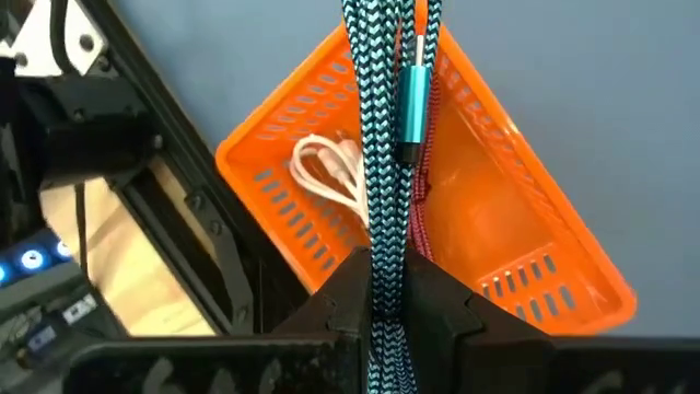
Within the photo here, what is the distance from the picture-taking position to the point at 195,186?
226 mm

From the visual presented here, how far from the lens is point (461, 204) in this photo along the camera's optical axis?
0.197 m

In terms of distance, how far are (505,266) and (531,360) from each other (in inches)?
6.70

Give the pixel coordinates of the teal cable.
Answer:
[385, 164]

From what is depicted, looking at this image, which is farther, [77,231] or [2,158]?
[77,231]

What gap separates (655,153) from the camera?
0.166m

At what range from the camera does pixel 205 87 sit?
224mm

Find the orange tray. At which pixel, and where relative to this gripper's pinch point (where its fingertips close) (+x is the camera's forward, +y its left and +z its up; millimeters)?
[525, 289], offset (68, -77, -26)

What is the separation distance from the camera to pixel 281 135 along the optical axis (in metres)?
0.180

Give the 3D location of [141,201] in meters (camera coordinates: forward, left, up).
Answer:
(0.251, 0.151, -0.001)

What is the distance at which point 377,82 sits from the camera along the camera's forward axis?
84 mm

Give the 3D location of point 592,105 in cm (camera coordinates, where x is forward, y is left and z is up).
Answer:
(16.7, -11.4, 4.5)

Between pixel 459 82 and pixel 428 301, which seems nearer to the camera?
pixel 428 301

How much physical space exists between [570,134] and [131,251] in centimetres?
32.2

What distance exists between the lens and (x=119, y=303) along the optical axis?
31.8cm

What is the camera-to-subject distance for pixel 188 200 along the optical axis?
0.735ft

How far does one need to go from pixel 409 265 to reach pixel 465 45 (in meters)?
0.133

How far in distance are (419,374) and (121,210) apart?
283 mm

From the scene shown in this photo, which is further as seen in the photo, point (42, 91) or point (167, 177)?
point (167, 177)
